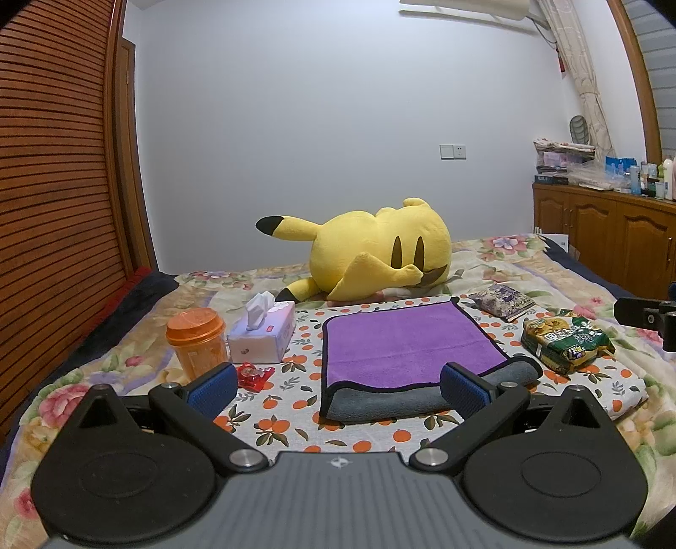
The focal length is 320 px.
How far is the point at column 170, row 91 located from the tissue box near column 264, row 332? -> about 197.6 cm
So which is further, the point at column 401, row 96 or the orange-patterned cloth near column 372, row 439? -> the point at column 401, row 96
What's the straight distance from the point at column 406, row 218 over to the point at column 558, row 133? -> about 188.1 cm
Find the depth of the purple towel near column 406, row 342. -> about 54.8 cm
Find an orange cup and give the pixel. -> column 197, row 342
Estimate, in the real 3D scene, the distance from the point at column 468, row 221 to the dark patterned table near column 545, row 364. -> dark patterned table not found
